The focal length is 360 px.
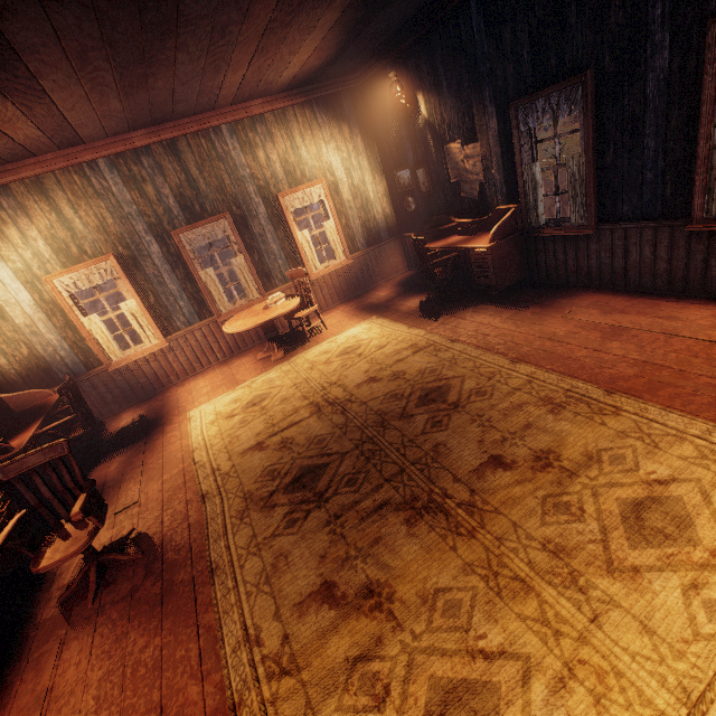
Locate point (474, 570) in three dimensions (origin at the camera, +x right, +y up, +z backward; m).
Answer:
(0.70, -1.28, -2.15)

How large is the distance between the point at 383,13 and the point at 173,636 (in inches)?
271

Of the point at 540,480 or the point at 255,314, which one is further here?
the point at 255,314

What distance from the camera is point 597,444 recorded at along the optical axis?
104 inches

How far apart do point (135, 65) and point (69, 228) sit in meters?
3.07

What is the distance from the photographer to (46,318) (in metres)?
5.72

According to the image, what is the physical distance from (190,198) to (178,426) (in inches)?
153

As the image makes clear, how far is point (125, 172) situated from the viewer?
5699mm

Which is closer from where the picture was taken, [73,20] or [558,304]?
[73,20]

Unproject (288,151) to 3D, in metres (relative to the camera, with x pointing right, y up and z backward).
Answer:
(-1.31, 3.86, -6.70)

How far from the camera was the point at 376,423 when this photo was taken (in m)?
3.69

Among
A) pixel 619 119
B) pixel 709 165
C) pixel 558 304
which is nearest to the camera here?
pixel 709 165

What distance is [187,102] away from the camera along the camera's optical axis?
16.9 ft

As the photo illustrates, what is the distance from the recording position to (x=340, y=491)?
119 inches

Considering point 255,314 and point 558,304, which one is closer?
point 558,304

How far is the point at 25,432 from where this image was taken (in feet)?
14.7

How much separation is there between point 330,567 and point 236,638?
0.69 metres

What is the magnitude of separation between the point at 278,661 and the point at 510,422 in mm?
2388

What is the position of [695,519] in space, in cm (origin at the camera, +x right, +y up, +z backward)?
(190, -91, -202)

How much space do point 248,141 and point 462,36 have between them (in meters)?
3.72

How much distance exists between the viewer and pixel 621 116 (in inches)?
149

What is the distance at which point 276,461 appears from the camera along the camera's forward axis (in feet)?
12.1

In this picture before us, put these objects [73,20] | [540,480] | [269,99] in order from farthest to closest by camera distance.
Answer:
[269,99], [73,20], [540,480]
